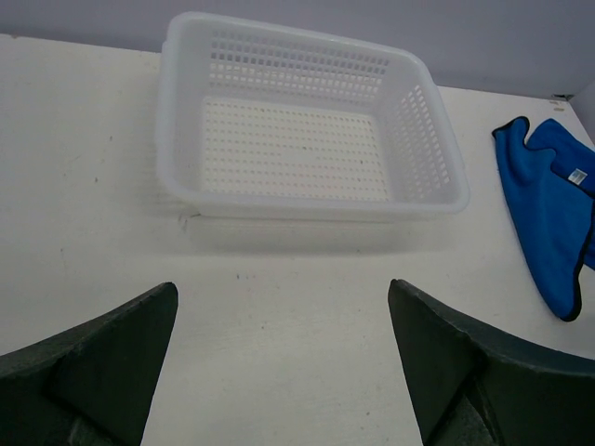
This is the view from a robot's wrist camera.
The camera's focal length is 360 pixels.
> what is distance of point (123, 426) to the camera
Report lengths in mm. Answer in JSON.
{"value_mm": 101}
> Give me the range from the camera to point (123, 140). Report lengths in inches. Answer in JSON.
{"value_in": 17.5}
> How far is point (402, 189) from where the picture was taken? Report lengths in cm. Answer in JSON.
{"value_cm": 51.3}
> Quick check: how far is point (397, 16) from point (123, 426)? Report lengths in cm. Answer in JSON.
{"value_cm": 61.1}
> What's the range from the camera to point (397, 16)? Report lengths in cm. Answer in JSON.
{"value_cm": 54.4}
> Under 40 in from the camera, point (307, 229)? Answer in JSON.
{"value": true}
